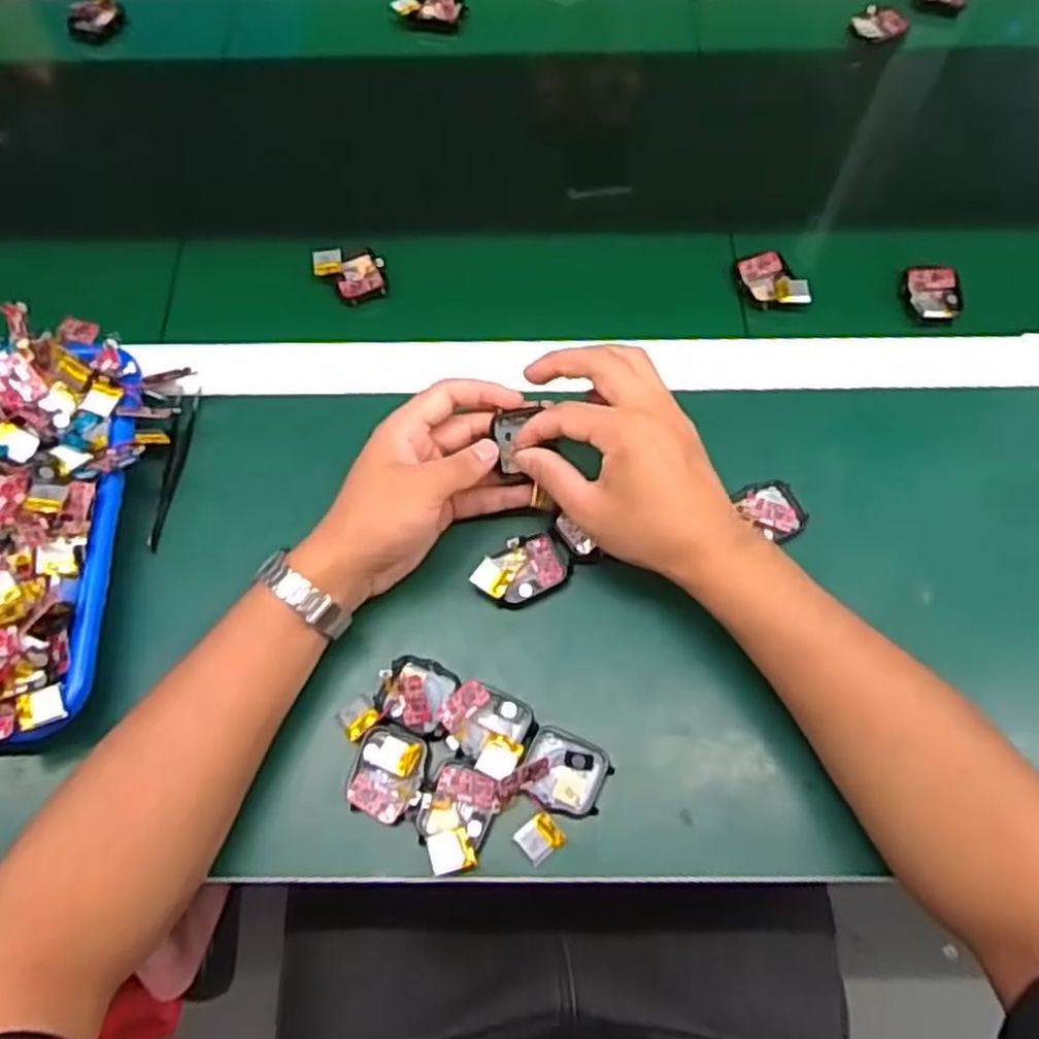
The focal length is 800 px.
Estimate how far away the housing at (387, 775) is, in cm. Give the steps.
Opposite edges: (404, 730), (372, 818)
Real size ≈ 5.1 cm
Size in pixels = √((404 - 372)² + (818 - 730)²) = 94 px
Distance = focal length × real size / size in pixels = 800 × 5.1 / 94 = 43.4 cm
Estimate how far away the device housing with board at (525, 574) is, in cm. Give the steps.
Opposite edges: (483, 595), (559, 540)
Real size ≈ 5.5 cm
Size in pixels = √((559 - 483)² + (595 - 540)²) = 94 px
Distance = focal length × real size / size in pixels = 800 × 5.5 / 94 = 46.8 cm
